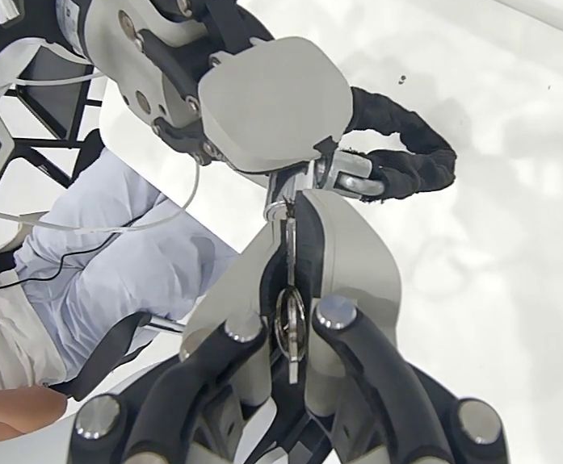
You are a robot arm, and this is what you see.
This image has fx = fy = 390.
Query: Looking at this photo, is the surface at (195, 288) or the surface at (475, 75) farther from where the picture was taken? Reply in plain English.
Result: The more distant is the surface at (195, 288).
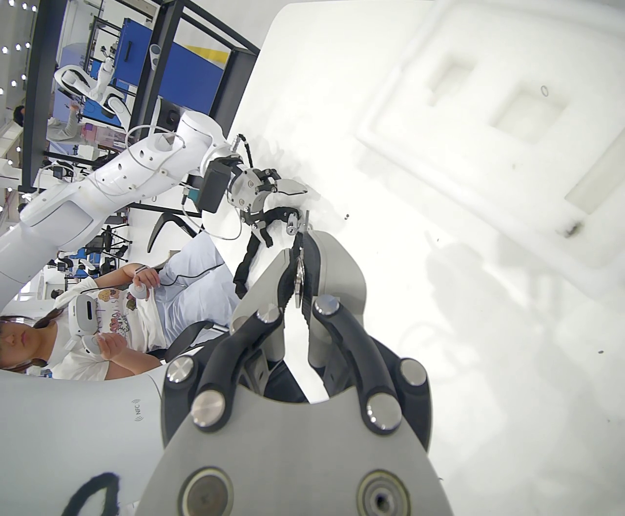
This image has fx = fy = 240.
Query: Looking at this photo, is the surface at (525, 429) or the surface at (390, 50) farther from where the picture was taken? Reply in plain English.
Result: The more distant is the surface at (390, 50).
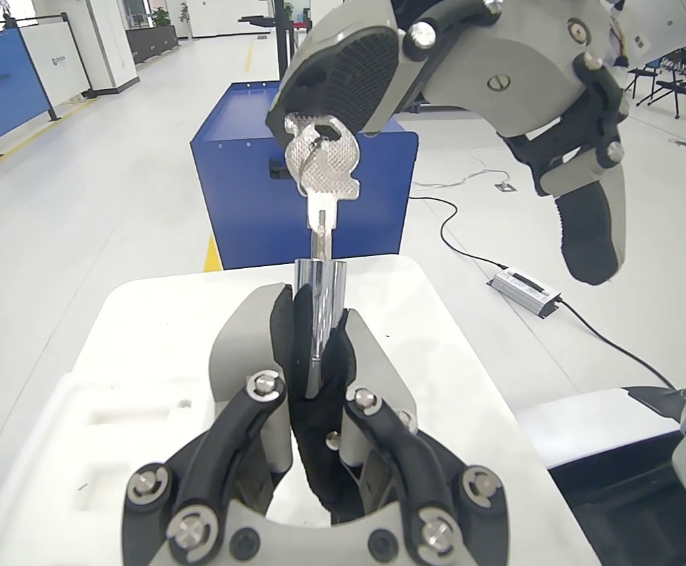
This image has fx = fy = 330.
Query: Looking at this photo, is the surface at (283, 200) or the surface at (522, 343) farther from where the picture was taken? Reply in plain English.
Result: The more distant is the surface at (522, 343).
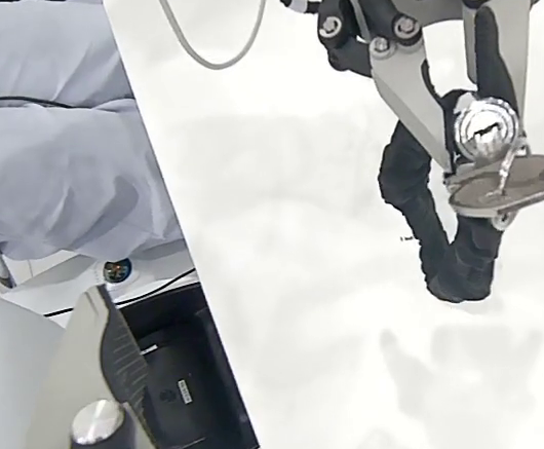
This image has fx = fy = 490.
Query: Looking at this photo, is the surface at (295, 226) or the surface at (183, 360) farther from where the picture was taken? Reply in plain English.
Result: The more distant is the surface at (183, 360).
